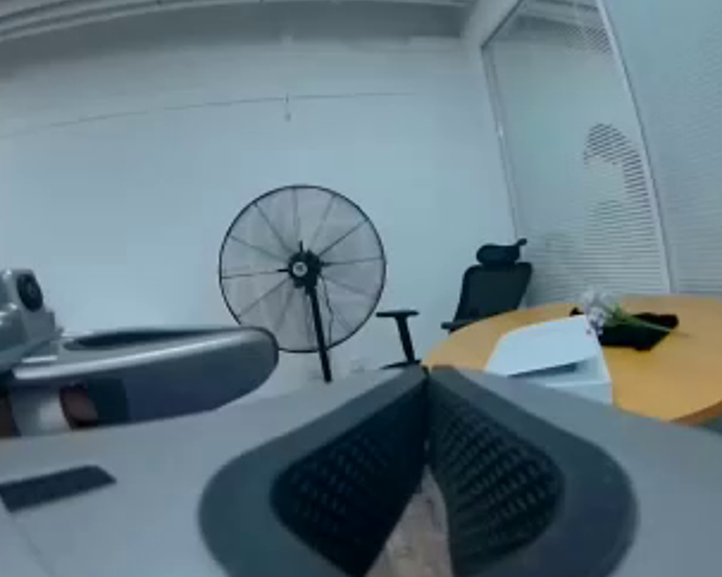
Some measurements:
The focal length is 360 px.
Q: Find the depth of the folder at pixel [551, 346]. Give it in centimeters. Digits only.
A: 79.2
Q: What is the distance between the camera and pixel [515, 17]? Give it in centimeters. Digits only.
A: 160.5
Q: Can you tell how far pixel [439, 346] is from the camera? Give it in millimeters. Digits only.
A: 1225
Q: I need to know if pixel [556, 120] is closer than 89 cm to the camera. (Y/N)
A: N
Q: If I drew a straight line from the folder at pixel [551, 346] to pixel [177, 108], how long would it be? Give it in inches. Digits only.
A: 102.6
